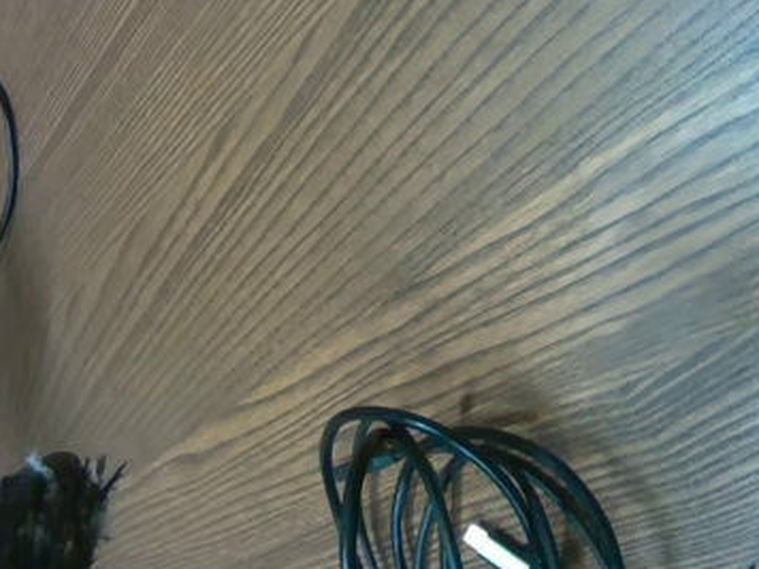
### up or down in the cam view to aim at the silvery-white plug at x=499, y=553
Down.

### camera to the silvery-white plug at x=499, y=553 distance pls
(Unit: meters)
0.267 meters.

### Identify whether the silvery-white plug at x=499, y=553 is left or right of the gripper in the image.
Right.

